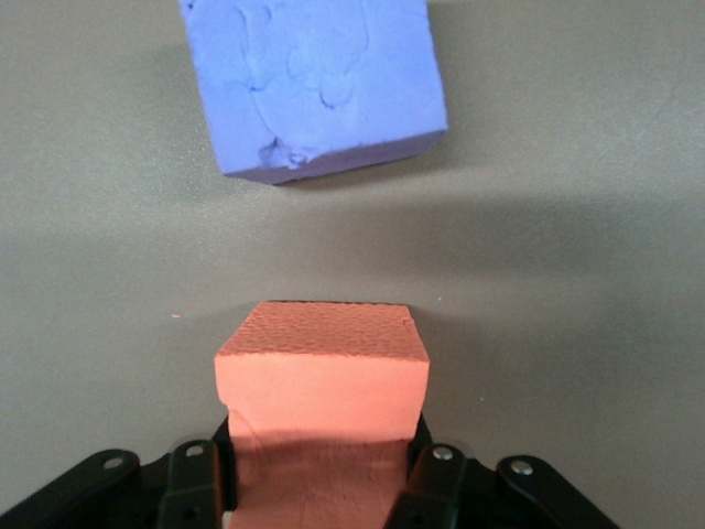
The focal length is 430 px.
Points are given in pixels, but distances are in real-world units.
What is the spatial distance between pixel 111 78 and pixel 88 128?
22 millimetres

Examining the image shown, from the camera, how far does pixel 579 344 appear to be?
0.175 metres

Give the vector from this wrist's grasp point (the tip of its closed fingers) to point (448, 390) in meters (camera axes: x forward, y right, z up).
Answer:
(0.016, 0.050, 0.011)

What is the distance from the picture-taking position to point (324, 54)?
0.350 feet

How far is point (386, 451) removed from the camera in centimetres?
12.8

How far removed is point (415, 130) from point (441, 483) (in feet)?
0.284

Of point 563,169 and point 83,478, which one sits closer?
point 83,478

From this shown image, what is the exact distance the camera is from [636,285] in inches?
6.74

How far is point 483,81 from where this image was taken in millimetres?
161

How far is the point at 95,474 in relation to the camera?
102mm

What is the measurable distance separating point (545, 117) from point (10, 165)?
8.40 inches

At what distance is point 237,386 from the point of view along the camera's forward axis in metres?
0.122

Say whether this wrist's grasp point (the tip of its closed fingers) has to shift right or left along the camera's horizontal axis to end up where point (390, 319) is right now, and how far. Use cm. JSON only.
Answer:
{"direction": "right", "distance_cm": 2.3}

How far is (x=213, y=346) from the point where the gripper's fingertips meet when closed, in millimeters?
60

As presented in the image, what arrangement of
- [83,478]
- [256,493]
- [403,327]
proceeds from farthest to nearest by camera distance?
1. [403,327]
2. [256,493]
3. [83,478]

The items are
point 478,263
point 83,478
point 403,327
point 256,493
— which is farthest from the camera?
point 478,263

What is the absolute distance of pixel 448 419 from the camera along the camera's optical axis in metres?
0.182

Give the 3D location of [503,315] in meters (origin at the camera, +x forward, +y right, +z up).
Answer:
(0.175, 0.061, -0.019)

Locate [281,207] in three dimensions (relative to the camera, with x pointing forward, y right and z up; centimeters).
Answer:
(17.1, -3.0, 2.5)

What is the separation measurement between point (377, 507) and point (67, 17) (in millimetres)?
209

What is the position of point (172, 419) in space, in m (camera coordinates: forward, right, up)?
(0.186, -0.081, -0.066)

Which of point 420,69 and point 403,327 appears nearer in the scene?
point 420,69

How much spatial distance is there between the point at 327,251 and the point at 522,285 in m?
0.080

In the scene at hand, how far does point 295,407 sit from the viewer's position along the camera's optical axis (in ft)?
0.407

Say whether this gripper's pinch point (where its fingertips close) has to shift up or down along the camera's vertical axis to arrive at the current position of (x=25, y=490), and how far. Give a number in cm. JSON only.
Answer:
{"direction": "down", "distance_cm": 3.9}

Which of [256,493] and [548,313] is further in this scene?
[548,313]
